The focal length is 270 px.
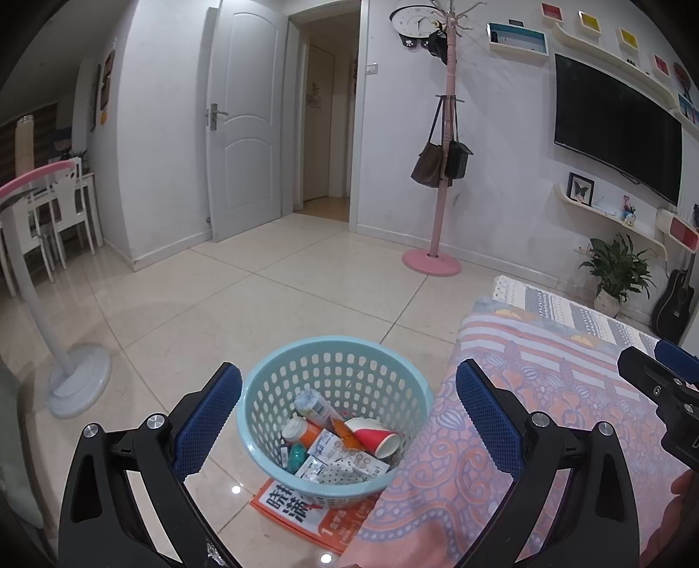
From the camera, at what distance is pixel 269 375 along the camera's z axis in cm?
39.7

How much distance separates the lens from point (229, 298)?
1.160 m

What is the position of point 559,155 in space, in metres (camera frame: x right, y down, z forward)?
(1.268, -0.807, 1.102)

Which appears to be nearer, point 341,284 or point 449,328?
point 449,328

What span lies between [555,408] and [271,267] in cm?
143.4

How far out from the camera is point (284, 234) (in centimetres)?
197.8

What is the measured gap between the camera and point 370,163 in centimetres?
177.4

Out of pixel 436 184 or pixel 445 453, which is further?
pixel 436 184

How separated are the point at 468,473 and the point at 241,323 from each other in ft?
3.210

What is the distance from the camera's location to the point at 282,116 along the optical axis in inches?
77.81

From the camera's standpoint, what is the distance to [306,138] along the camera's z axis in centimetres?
269.6

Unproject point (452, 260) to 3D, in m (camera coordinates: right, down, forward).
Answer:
(0.650, -0.185, 1.624)

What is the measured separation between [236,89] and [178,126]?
0.515 m

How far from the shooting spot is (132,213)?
122.5 cm

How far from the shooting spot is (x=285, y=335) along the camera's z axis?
0.966m

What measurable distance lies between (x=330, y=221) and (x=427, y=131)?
3.831ft

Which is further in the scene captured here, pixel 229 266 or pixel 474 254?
pixel 474 254
